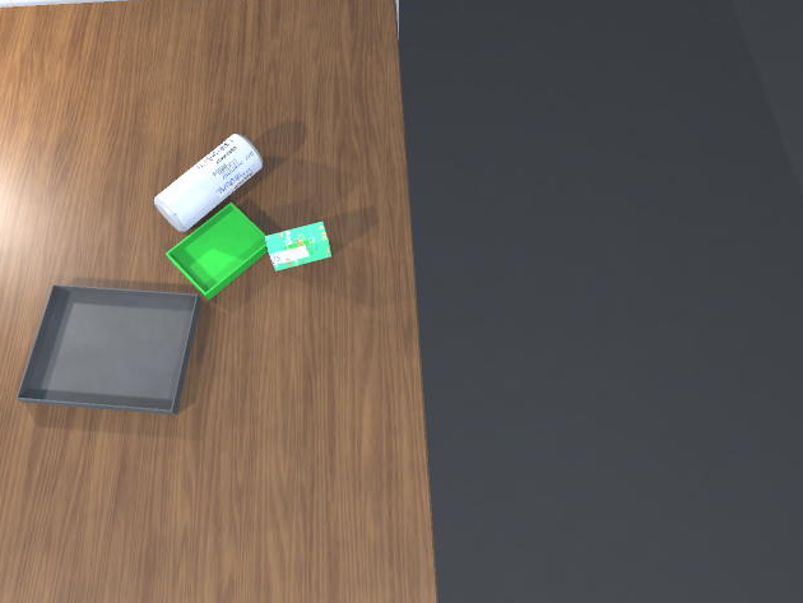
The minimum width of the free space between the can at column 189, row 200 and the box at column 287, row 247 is 0.090 meters.
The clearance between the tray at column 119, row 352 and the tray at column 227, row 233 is 0.005 meters.
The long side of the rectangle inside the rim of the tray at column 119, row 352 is 0.171 meters.
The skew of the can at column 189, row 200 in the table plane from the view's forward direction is 42 deg.
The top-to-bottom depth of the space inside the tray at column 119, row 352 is 0.015 meters.
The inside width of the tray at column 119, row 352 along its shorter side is 0.135 meters.
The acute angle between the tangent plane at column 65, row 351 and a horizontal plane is 0 deg.
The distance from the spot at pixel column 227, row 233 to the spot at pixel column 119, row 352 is 0.188 meters.
